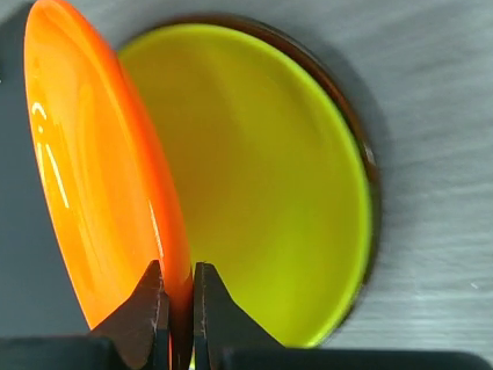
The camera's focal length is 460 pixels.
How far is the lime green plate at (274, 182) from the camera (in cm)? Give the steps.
Actual size ≈ 12.5 cm
Edges: (211, 25), (322, 339)
Apparent size = √((322 − 211)² + (339 − 25)²) = 333 px
Depth = focal length × actual size / apparent size = 460 × 12.5 / 333 = 17.3 cm
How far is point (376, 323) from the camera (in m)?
0.186
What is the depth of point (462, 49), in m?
0.149
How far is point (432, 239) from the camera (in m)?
0.167
